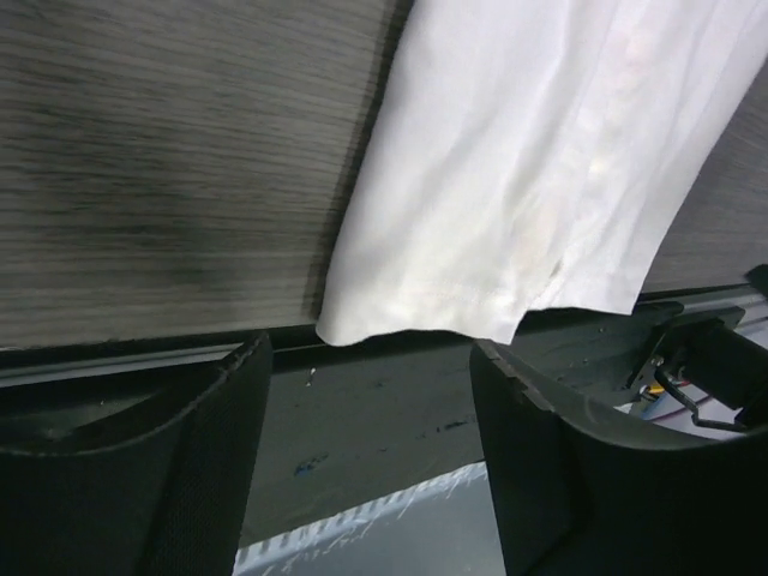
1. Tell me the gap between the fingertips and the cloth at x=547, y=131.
approximately 108mm
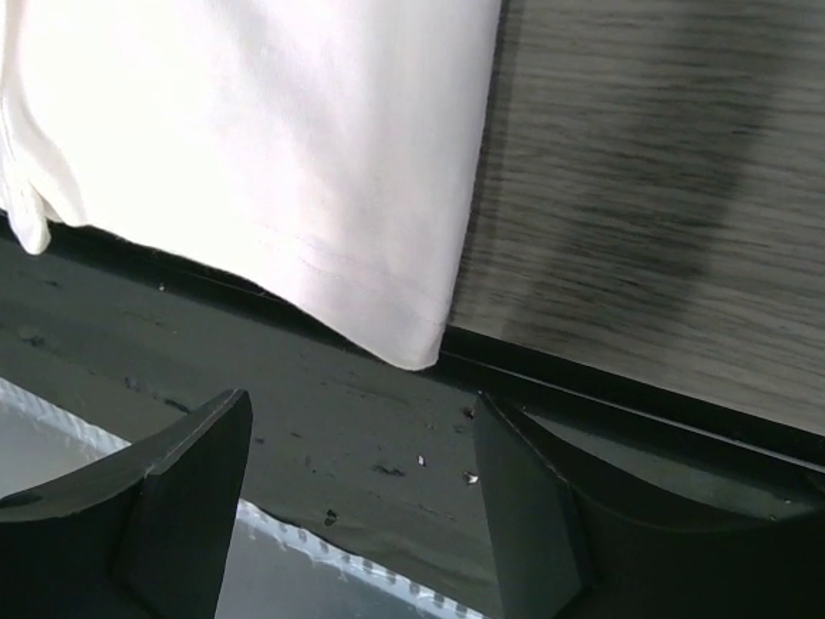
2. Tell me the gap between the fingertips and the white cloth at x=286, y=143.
approximately 70mm
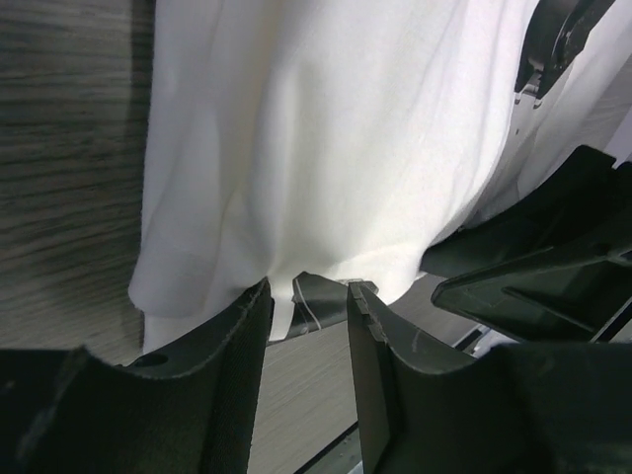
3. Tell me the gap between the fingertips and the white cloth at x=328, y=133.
approximately 58mm
